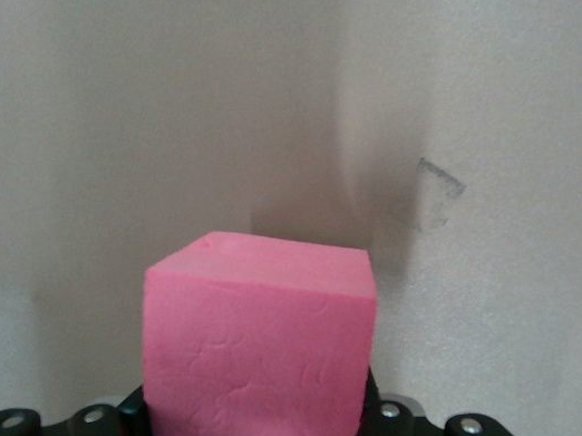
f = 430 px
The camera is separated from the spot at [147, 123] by 172 millimeters.
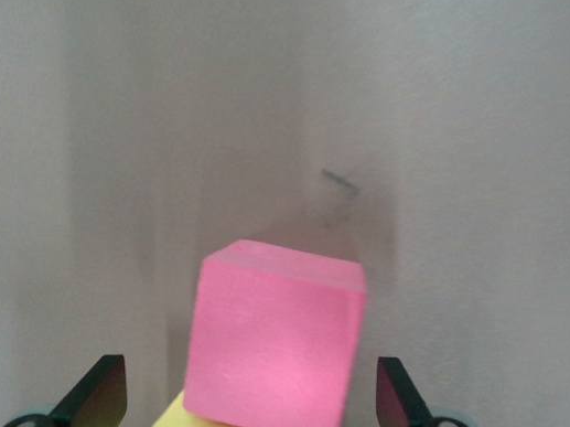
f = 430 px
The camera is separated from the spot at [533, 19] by 188 millimeters.
